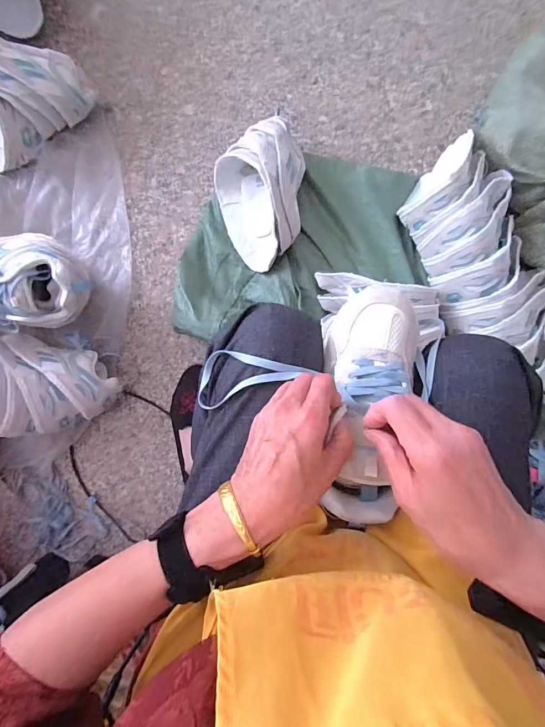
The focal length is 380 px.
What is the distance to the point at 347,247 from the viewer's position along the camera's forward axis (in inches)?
31.30

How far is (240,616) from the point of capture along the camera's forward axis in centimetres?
21.7

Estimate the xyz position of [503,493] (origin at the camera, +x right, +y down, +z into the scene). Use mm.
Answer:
(154, 87, 251)

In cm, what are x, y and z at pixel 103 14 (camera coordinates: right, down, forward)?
(-38.5, -79.6, 85.9)

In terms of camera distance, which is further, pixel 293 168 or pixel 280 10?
pixel 280 10

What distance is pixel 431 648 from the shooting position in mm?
179

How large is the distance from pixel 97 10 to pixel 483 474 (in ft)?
3.944

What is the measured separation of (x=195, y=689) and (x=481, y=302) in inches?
26.95

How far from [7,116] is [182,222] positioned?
14.50 inches

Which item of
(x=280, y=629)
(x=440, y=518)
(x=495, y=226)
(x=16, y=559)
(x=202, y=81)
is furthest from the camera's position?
(x=202, y=81)

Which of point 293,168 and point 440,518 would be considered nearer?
point 440,518

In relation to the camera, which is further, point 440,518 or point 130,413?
point 130,413

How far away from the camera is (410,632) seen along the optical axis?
19.6cm

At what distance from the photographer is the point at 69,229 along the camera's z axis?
0.808 metres

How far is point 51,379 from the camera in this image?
66.1 centimetres

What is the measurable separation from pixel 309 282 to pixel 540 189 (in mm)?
461

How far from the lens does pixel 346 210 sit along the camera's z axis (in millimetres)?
795

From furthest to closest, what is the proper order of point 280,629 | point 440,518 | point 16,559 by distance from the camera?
point 16,559
point 440,518
point 280,629

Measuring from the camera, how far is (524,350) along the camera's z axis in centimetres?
66.2

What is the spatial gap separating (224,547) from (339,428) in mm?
136

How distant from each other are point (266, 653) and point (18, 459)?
2.506 feet

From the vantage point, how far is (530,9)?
816 millimetres

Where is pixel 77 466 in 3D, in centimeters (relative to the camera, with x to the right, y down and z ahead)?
(-39.8, 21.1, 76.9)
